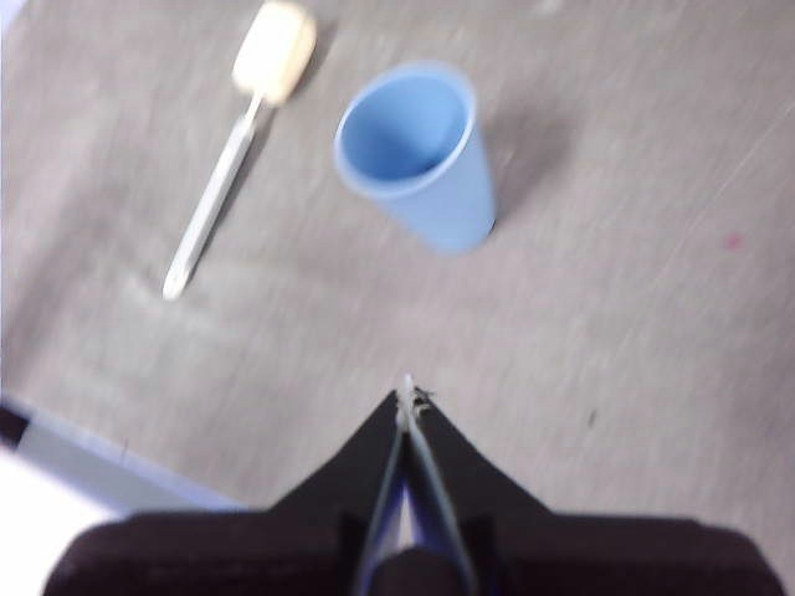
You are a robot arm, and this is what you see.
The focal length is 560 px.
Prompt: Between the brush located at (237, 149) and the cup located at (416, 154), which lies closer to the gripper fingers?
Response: cup

